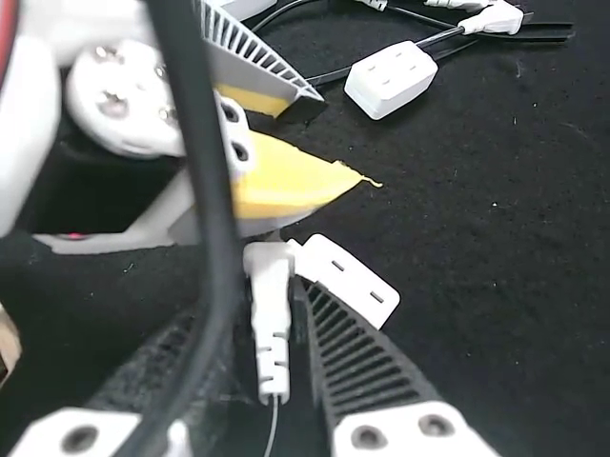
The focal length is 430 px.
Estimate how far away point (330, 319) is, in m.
0.105
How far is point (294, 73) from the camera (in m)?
0.139
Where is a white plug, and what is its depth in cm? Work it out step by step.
Position in the image: (393, 76)
Edges: (353, 99), (429, 55)
Size in pixels = sqrt((429 - 353)^2 + (99 - 55)^2) = 88 px
Physical size: about 5.1 cm
Distance from the camera = focal length * physical size / size in pixels = 430 * 5.1 / 88 = 24.9 cm
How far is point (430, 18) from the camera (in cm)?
27.4
